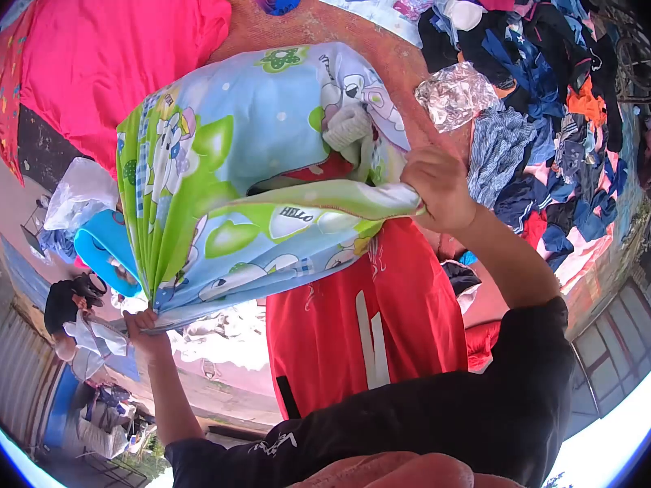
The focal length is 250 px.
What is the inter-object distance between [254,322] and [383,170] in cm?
123.5

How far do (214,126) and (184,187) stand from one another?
12.8 cm

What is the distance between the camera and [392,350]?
53.4 cm

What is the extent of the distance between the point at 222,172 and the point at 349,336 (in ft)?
1.63

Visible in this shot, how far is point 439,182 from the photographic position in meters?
0.25

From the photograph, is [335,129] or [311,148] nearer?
[335,129]

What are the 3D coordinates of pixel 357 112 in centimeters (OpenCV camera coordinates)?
(5.2, -21.0, 35.9)

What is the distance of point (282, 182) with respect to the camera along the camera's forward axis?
0.52 meters

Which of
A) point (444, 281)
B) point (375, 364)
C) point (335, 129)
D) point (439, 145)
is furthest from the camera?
point (439, 145)

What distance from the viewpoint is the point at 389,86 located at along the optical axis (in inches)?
27.10

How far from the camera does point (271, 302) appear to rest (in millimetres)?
850

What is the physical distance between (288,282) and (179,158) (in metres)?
0.37

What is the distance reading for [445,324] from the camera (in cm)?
53.2

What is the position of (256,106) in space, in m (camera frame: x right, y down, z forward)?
(-0.129, -0.256, 0.403)

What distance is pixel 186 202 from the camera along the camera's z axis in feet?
1.33

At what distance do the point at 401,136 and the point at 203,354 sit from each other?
4.921 ft

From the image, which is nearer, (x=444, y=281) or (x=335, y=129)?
(x=335, y=129)

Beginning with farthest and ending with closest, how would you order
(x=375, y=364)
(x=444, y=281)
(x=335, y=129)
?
(x=444, y=281) > (x=375, y=364) > (x=335, y=129)

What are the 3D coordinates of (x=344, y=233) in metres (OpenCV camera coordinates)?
(0.047, -0.025, 0.615)

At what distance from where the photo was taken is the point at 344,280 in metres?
0.80

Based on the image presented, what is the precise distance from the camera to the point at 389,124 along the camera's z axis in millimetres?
351

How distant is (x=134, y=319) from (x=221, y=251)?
0.791 feet
